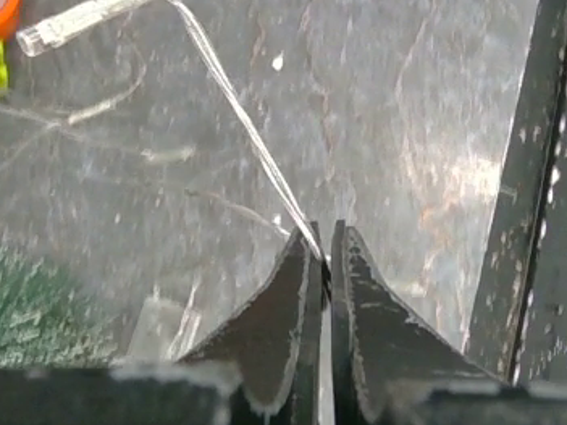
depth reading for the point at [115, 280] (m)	0.429
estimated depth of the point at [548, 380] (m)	0.396
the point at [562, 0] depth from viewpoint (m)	0.423
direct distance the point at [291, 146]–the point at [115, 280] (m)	0.132
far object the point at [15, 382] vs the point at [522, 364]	point at [522, 364]
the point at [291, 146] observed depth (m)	0.428
